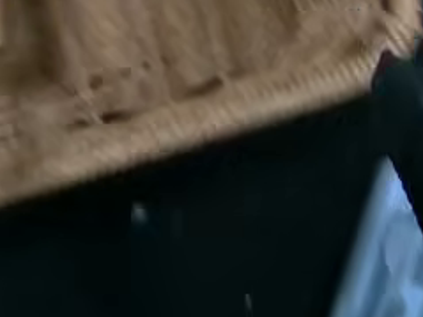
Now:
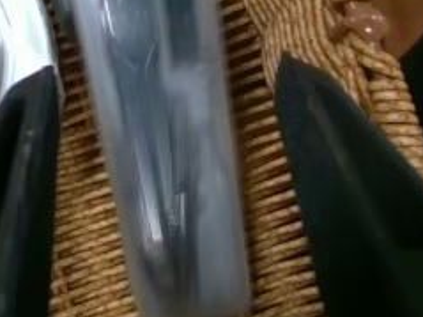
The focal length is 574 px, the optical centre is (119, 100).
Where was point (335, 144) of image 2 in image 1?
on the gripper
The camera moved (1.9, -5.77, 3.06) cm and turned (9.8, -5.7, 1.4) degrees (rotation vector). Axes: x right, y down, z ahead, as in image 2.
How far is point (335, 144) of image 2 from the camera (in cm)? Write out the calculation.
Match in image 1: it moves with the camera, so can't triangulate
Estimated depth ≈ 9.2 cm
